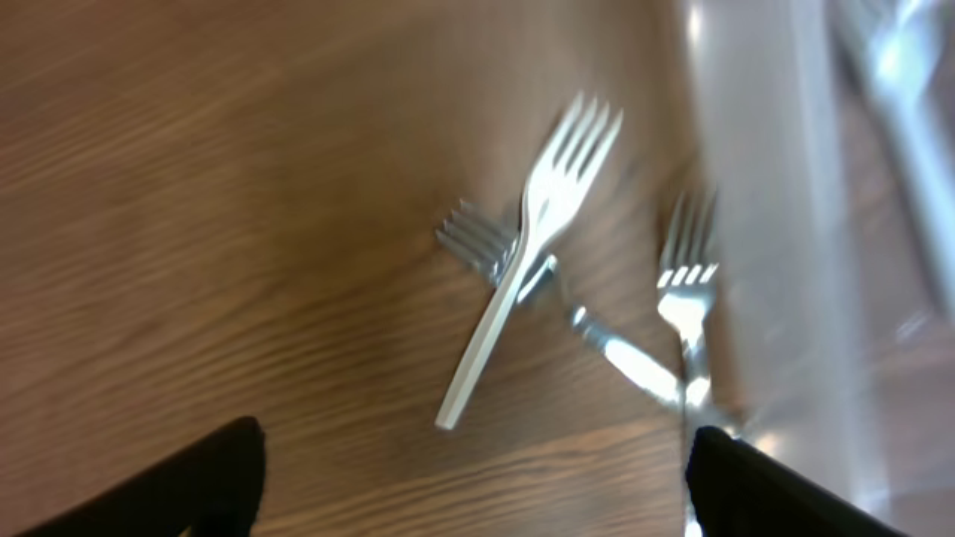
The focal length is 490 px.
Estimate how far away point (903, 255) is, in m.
0.224
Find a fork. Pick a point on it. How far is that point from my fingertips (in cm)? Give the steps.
Where the fingertips would meet: pixel (474, 441), depth ≈ 9.5 cm
Fork: pixel (575, 151), depth ≈ 22.2 cm
Ahead = object depth − fingertip depth = 22.2 − 9.5 = 12.7 cm
Right of the fingertips ≈ 4.5 cm
Down from the fingertips ≈ -8.8 cm
Distance = √(ahead² + right² + down²) = √(12.7² + 4.5² + (-8.8)²) = 16.1 cm
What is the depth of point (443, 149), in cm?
22.5
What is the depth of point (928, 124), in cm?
21.4
